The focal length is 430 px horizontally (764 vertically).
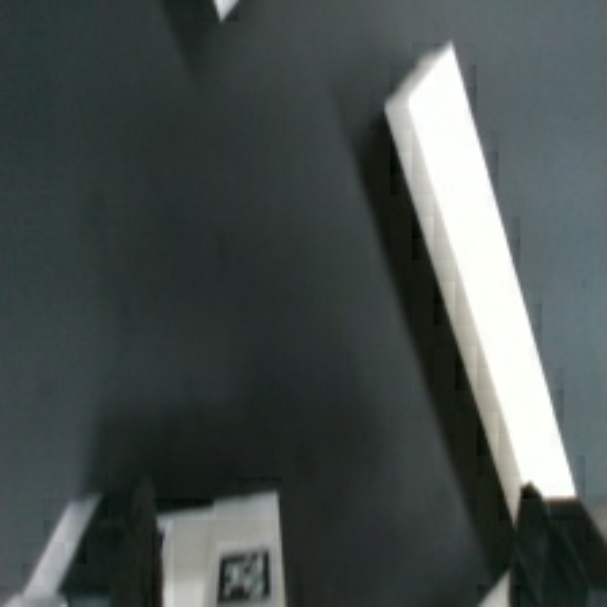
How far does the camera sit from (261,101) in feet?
0.61

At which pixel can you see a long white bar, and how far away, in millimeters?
(475, 272), 178 millimeters

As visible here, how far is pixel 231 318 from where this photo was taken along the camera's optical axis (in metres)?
0.19

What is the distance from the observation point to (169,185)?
184 millimetres

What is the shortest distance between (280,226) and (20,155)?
0.11 meters

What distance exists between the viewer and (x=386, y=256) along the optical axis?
7.89 inches

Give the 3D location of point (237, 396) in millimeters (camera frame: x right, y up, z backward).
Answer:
(-33, -25, -197)

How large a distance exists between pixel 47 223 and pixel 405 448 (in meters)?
0.17

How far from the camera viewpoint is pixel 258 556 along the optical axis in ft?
0.57

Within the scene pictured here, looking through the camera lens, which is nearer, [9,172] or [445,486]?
[9,172]

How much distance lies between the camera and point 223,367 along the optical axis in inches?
7.67

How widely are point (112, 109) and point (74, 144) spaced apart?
1.7 cm

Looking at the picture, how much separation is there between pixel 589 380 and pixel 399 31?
0.467ft

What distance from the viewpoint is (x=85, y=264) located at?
0.18 meters

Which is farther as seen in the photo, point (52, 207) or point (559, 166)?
point (559, 166)

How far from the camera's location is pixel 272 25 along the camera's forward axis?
0.602 ft

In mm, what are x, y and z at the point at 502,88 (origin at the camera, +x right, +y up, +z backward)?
(91, 55, -200)
